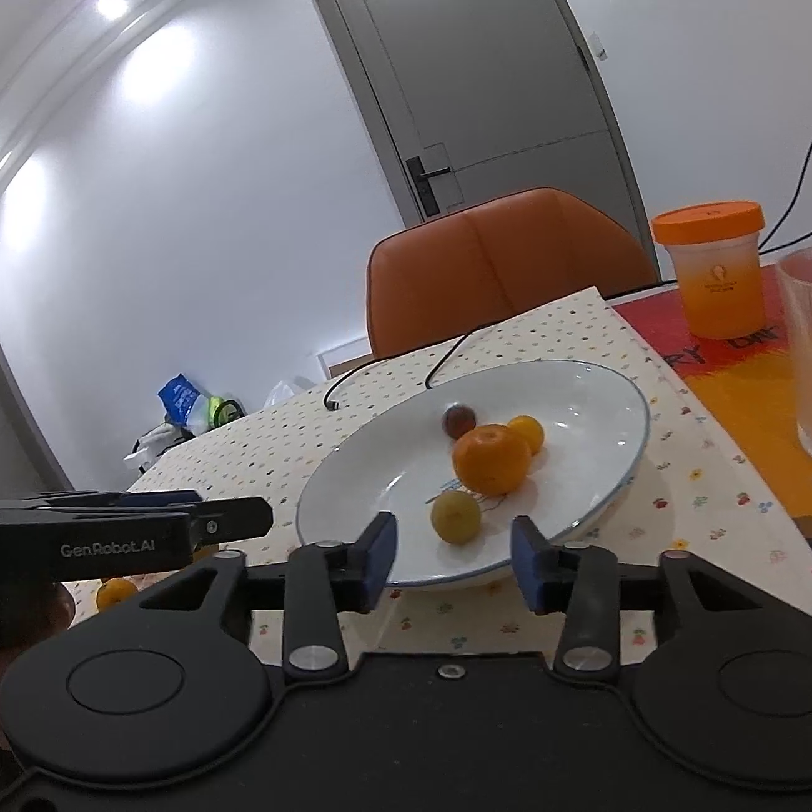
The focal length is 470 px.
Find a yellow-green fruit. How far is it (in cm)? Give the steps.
Position in the image: (454, 511)
Edge pixels: (455, 491), (455, 544)
Apparent span = 544 - 491 = 53 px
True span ≈ 2.8 cm
Distance from the camera = focal length * true span / apparent span = 470 * 2.8 / 53 = 24.8 cm
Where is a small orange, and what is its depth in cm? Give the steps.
Position in the image: (492, 458)
Edge pixels: (455, 472), (529, 448)
Apparent span = sqrt((529 - 455)^2 + (472 - 448)^2) = 78 px
True span ≈ 4.3 cm
Distance from the camera = focal length * true span / apparent span = 470 * 4.3 / 78 = 25.9 cm
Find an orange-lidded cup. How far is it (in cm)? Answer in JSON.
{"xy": [711, 240], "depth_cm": 30.1}
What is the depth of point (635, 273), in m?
0.69
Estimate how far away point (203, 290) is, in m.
1.76
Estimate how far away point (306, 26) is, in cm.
128.5
